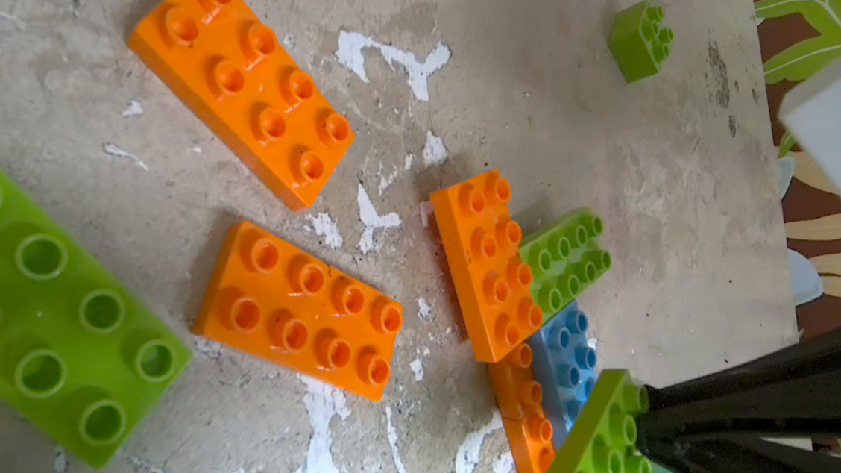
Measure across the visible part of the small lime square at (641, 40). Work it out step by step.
True span ≈ 4.3 cm
Endpoints: (626, 8), (657, 73)
Apparent span = √((657 − 626)² + (73 − 8)²) = 72 px
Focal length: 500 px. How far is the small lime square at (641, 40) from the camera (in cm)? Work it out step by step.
Distance = focal length × true span ÷ apparent span = 500 × 4.3 ÷ 72 = 29.9 cm
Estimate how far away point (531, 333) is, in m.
0.20
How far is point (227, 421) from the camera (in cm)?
14.1
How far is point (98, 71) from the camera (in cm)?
12.8
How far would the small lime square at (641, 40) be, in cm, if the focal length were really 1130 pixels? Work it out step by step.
Distance = focal length × true span ÷ apparent span = 1130 × 4.3 ÷ 72 = 67.5 cm
